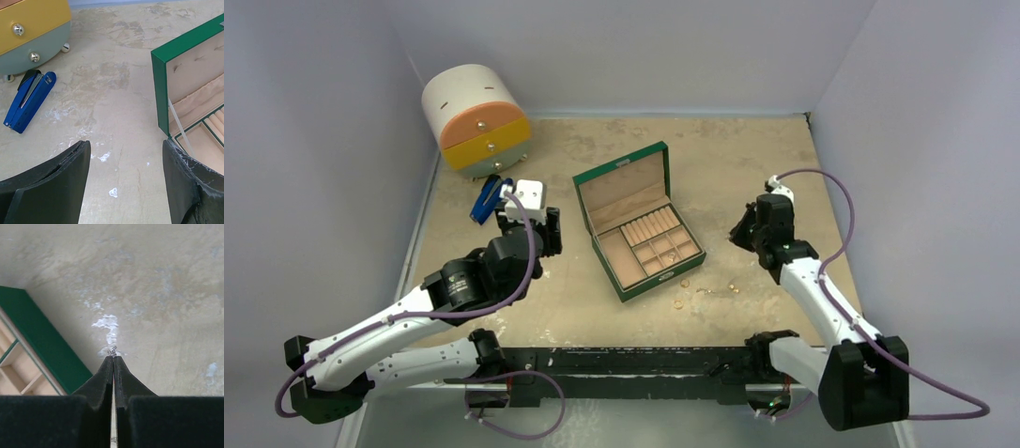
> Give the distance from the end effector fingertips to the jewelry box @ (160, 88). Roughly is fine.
16 cm
